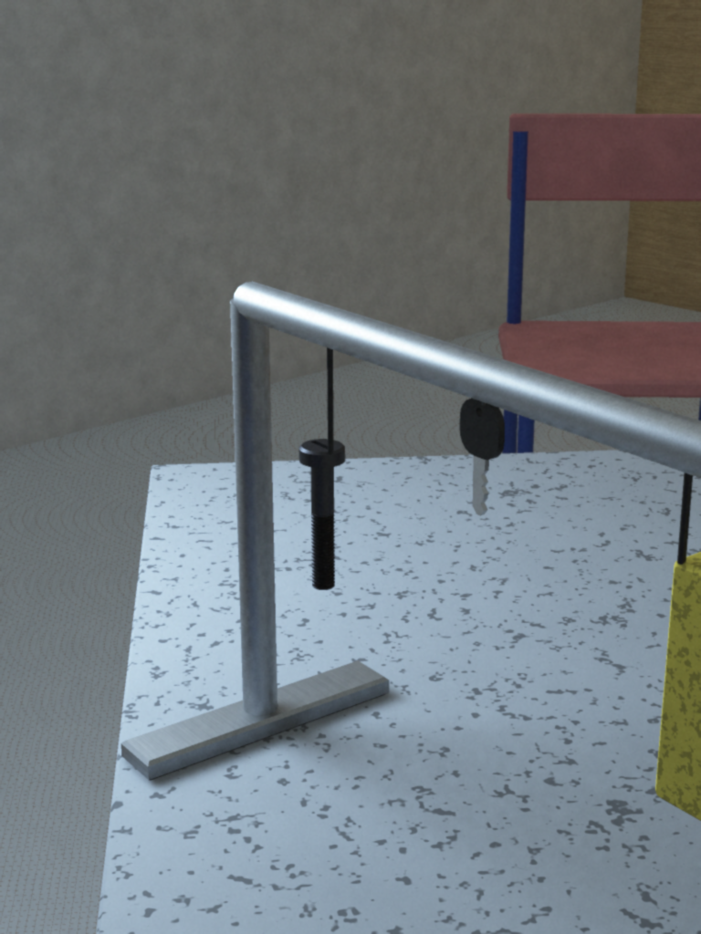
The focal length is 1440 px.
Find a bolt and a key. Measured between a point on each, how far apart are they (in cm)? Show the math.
Bolt: at (322, 507), depth: about 71.4 cm
Key: at (481, 443), depth: about 60.7 cm
Difference across the image: about 7.5 cm
Depth difference = 71.4 - 60.7 = 10.7 cm
Straight-line distance = sqrt(difference across the image^2 + depth difference^2) = sqrt(7.5^2 + 10.7^2) = 13.1 cm
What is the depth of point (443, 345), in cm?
61.1
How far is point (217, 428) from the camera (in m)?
3.650
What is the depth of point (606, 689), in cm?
85.5
